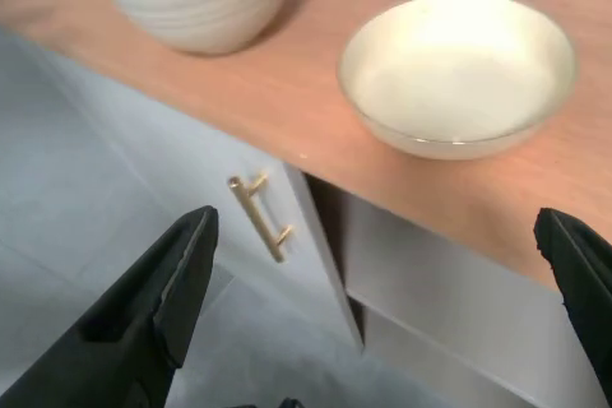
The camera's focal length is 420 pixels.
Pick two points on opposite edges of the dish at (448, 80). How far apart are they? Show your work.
Actual size: about 13.4 cm
Endpoints: (339, 80), (574, 80)
Apparent size = 574 - 339 = 235 px
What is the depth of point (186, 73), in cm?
29.8
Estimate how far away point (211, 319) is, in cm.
105.3
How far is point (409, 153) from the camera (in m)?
0.229
